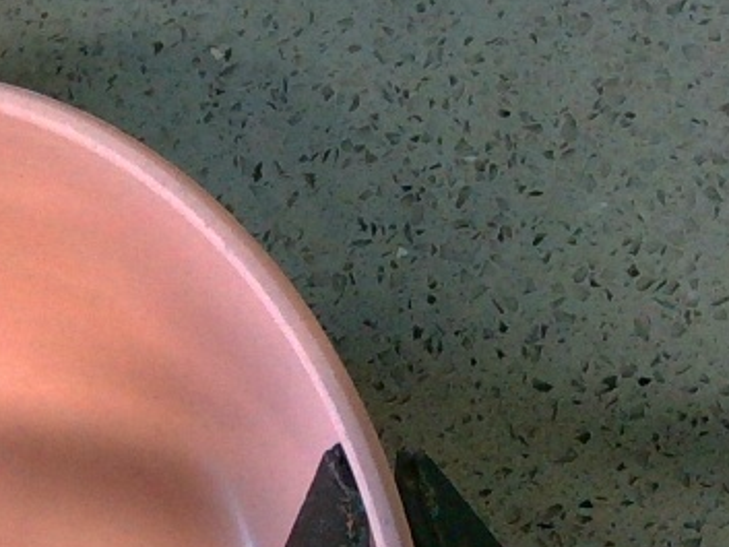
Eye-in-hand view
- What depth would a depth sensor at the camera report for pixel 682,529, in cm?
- About 13.8 centimeters.
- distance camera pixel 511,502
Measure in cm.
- About 14.1 centimeters.
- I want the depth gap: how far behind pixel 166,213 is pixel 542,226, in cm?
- About 6.4 centimeters.
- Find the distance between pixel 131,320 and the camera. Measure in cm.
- About 11.9 centimeters.
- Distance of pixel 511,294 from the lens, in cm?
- About 14.9 centimeters.
